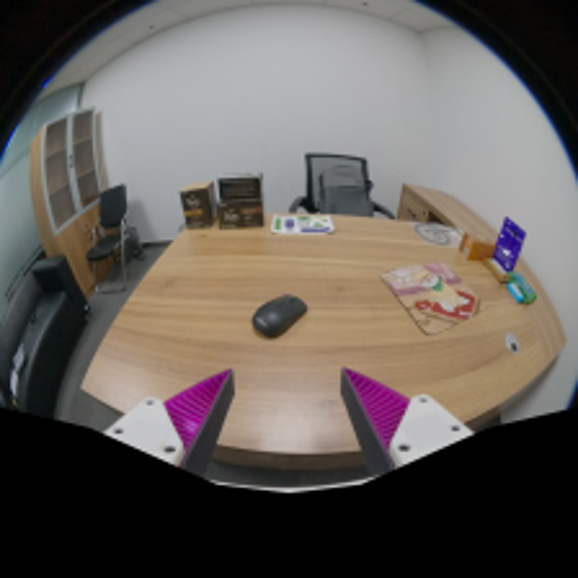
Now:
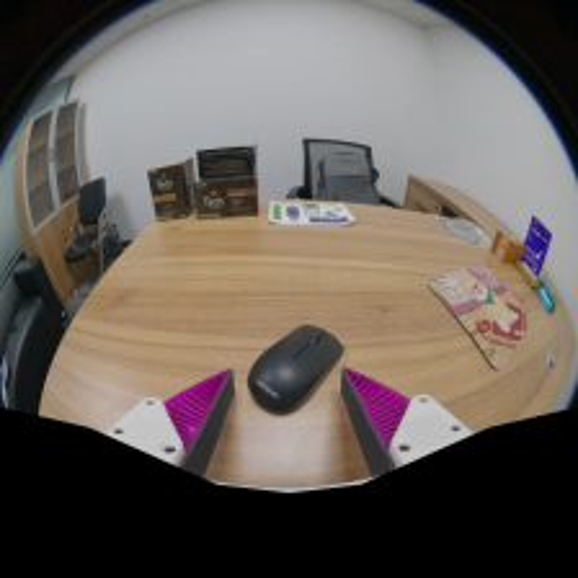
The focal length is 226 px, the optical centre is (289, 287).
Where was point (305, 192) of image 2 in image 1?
[308, 202]
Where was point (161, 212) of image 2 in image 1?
[190, 223]
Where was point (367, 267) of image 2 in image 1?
[335, 263]
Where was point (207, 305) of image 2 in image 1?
[230, 285]
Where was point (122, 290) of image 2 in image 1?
[169, 277]
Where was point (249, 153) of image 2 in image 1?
[256, 182]
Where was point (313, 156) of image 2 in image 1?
[314, 169]
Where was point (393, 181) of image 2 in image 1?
[389, 190]
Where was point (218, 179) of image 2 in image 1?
[234, 200]
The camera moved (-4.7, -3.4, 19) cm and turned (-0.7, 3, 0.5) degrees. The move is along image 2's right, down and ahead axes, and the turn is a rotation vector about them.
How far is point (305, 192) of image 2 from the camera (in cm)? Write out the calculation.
Same point in image 1: (308, 202)
Lens distortion: too large to triangulate
Estimated depth: about 120.2 cm
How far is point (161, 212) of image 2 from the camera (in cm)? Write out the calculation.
Same point in image 1: (190, 223)
Lens distortion: too large to triangulate
Estimated depth: about 48.8 cm
